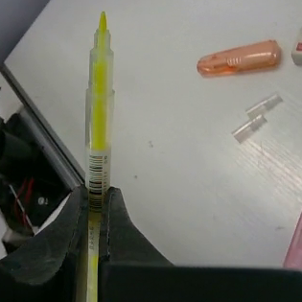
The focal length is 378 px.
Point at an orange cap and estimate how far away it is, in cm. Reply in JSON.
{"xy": [240, 58], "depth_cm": 37.7}
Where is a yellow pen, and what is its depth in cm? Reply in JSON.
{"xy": [99, 95], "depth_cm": 12.7}
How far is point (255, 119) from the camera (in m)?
0.359
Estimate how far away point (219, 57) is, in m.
0.396
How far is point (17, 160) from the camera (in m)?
0.490
